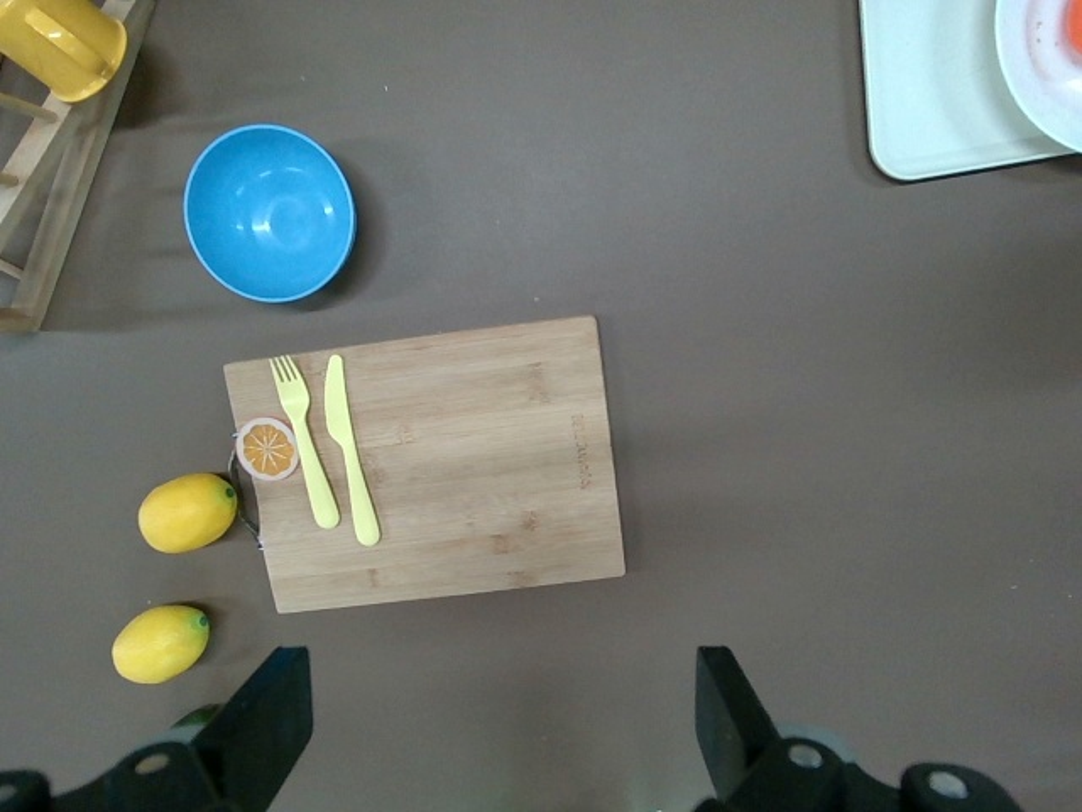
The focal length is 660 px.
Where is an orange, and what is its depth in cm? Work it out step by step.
Pixel: (264, 438)
Opposite edges: (266, 418), (266, 479)
Span in the image = 479 - 418 = 61 px
True span ≈ 5.5 cm
Distance = focal length · true span / span in the image = 660 · 5.5 / 61 = 59.5 cm
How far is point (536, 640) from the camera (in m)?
0.624
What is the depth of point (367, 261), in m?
0.567
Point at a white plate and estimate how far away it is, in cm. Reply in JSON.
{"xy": [1042, 66], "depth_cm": 52.8}
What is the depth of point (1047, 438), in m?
0.581
